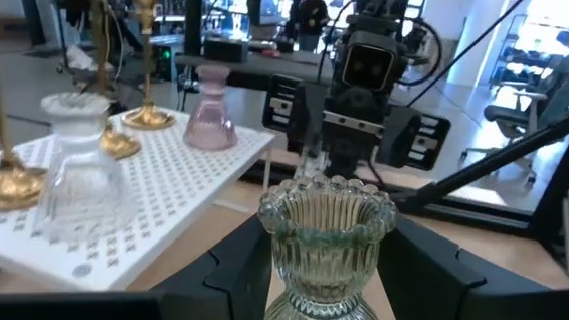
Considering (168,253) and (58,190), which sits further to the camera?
(168,253)

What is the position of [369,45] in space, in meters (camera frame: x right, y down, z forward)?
(0.080, -0.107, 0.305)

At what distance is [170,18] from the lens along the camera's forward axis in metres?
4.50

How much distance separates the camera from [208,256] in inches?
2.84

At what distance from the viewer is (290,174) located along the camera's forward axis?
0.62 meters

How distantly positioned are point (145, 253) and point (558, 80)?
3.60 meters

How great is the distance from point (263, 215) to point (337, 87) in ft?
0.85

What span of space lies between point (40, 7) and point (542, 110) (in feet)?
20.90

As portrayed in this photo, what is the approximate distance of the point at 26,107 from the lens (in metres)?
2.96

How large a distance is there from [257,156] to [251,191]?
0.18 meters

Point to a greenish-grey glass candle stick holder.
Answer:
[324,248]

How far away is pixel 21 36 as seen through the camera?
5021 mm

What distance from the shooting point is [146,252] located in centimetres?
22.3

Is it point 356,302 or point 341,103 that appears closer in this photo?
point 356,302

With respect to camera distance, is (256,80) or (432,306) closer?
(432,306)

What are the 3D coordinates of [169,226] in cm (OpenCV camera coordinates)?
(-8.8, 5.1, 25.0)

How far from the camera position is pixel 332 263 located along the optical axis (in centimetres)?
8.5

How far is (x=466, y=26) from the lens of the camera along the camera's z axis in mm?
4865
